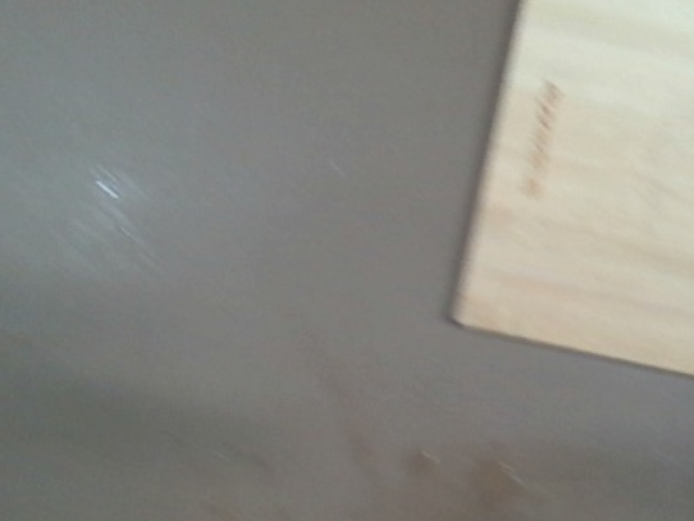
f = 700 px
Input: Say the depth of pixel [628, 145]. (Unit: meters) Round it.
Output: 0.41 meters
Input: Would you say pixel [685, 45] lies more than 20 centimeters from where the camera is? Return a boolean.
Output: True
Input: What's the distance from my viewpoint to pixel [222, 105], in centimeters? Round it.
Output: 45 centimeters
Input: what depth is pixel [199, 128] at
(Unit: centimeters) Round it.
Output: 45 centimeters
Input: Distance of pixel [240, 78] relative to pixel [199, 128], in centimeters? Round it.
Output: 4 centimeters
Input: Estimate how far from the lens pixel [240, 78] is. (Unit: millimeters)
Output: 450 millimeters
